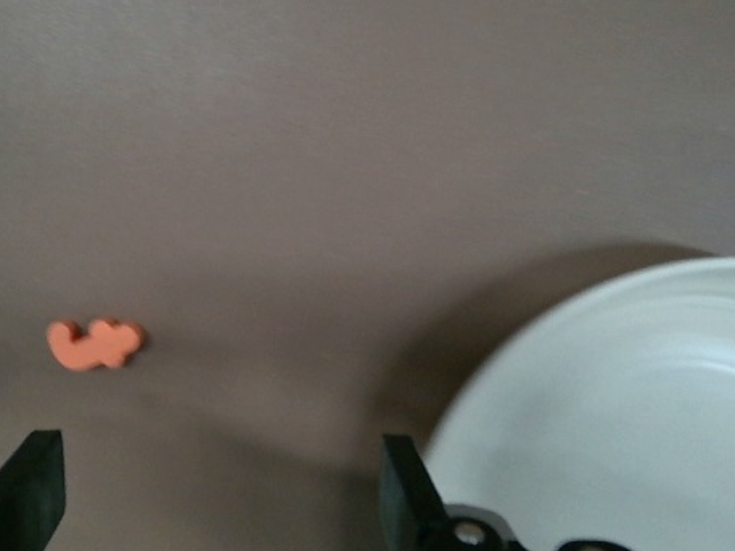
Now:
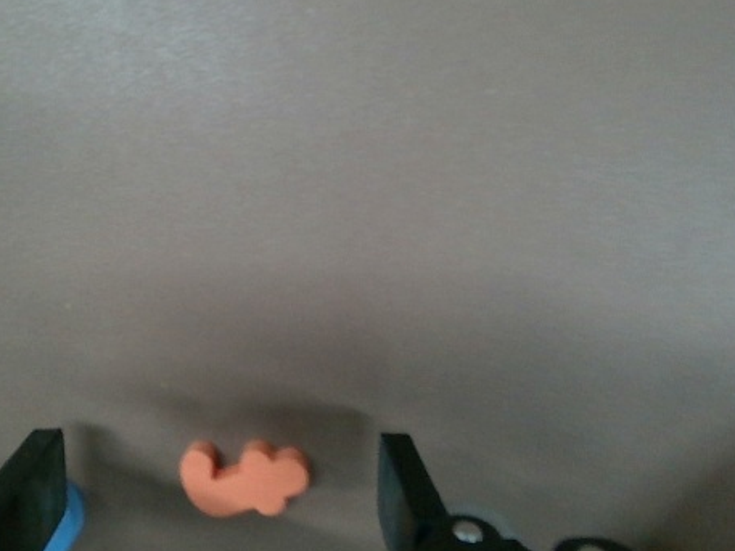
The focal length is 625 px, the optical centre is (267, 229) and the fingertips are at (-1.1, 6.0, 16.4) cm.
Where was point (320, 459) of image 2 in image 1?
[152, 329]
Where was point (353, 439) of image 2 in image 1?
[176, 313]
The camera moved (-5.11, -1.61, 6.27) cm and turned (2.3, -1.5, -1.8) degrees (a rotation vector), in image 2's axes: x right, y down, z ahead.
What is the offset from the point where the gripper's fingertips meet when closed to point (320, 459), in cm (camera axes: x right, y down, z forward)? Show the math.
In image 1: (152, 329)
Lens distortion: small
With the camera's turn undone = (152, 329) rotated by (-2.3, 1.5, 1.8) degrees = (165, 351)
Parallax in x = 165 - 320 = -155 px
Pixels from centre = 165 - 267 = -102 px
Depth = (focal length × move right - pixels from centre × move ahead) / parallax = (625 × (-5.11) - (-102) × 6.27) / (-155) = (-3193.75 - (-639.54)) / (-155) = -2554.21 / (-155) = 16.5 cm
Right of the camera = (x - centre x) × depth / focal length = (320 - 267) × 16.5 / 625 = 1.4 cm
Down from the camera = (y - centre y) × depth / focal length = (459 - 229) × 16.5 / 625 = 6.1 cm
From the fingertips = (right, down, depth) - fingertips = (1.4, 6.1, 16.5) - (-1.1, 6.0, 16.4) = (2.5, 0.1, 0.1) cm
Between the fingers? maybe
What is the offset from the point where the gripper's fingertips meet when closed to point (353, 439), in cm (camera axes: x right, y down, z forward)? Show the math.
In image 1: (176, 313)
Lens distortion: small
With the camera's turn undone = (176, 313) rotated by (-2.3, 1.5, 1.8) degrees = (189, 336)
Parallax in x = 189 - 353 = -164 px
Pixels from centre = 189 - 267 = -78 px
Depth = (focal length × move right - pixels from centre × move ahead) / parallax = (625 × (-5.11) - (-78) × 6.27) / (-164) = (-3193.75 - (-489.06)) / (-164) = -2704.69 / (-164) = 16.5 cm
Right of the camera = (x - centre x) × depth / focal length = (353 - 267) × 16.5 / 625 = 2.3 cm
Down from the camera = (y - centre y) × depth / focal length = (439 - 229) × 16.5 / 625 = 5.5 cm
From the fingertips = (right, down, depth) - fingertips = (2.3, 5.5, 16.5) - (-1.1, 6.0, 16.4) = (3.4, -0.5, 0.1) cm
Between the fingers? maybe
